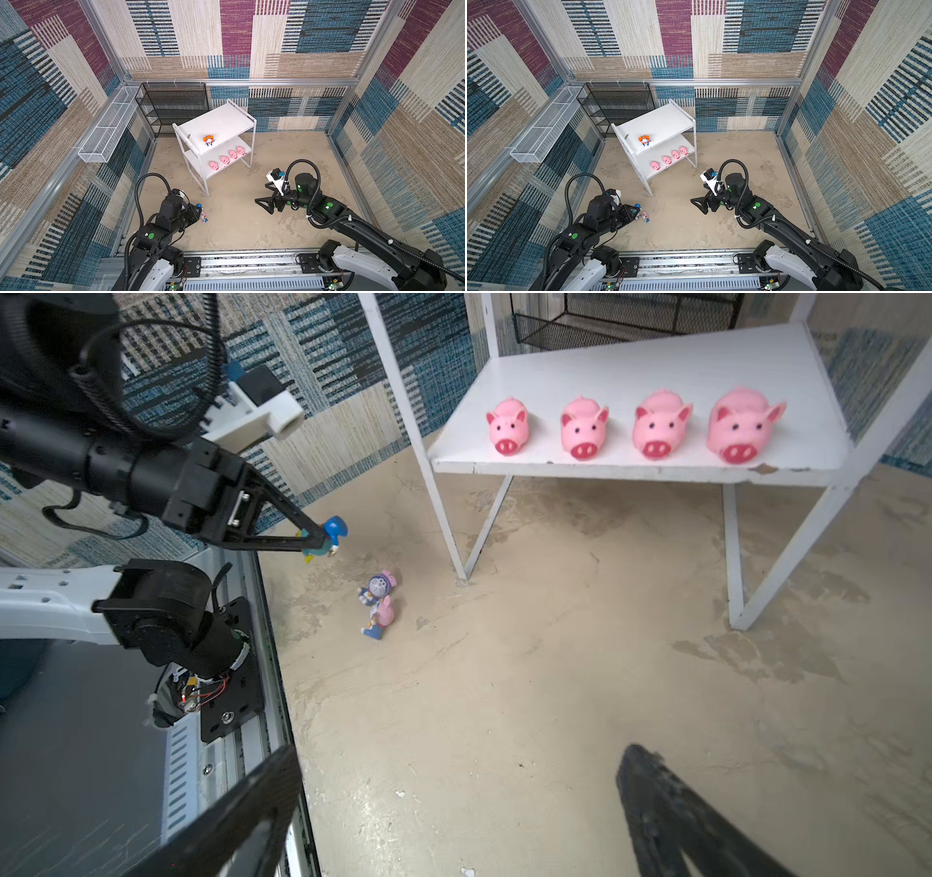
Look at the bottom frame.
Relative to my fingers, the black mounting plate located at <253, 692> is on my left.
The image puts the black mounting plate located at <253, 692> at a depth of 39.0 centimetres.
